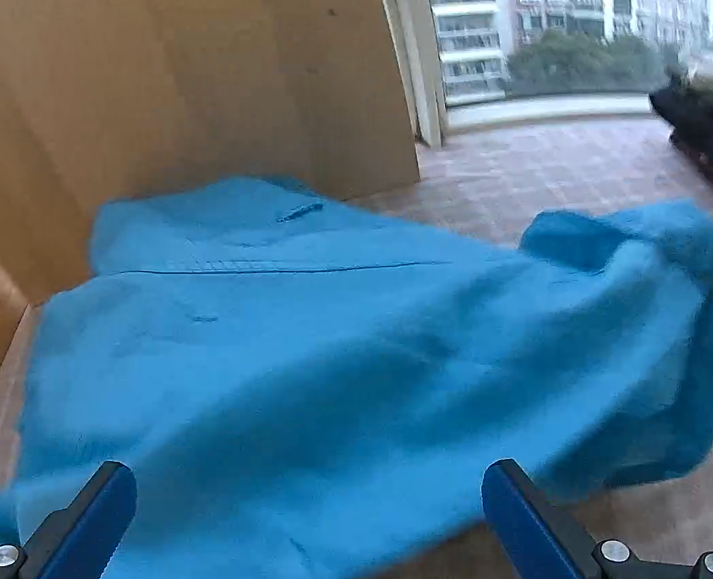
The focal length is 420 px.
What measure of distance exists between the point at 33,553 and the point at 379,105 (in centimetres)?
41.1

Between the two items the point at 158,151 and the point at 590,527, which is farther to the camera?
the point at 158,151

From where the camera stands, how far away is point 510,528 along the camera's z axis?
8.7cm

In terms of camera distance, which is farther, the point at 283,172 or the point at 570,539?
the point at 283,172

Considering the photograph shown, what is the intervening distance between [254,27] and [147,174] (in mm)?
195

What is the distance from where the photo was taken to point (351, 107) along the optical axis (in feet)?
1.25

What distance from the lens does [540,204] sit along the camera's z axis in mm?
375

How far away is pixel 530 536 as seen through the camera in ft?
0.25

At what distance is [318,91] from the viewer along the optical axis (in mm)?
367

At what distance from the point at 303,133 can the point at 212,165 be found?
99 millimetres

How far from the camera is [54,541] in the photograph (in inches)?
2.17

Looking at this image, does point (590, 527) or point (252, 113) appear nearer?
point (590, 527)

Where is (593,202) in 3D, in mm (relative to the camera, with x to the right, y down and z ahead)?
(239, -93, 368)

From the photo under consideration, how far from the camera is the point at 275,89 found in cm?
36.1

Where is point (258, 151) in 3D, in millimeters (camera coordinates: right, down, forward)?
(-95, -142, 399)

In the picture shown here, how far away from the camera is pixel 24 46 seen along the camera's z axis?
10.83 inches

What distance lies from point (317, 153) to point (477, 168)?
171 mm
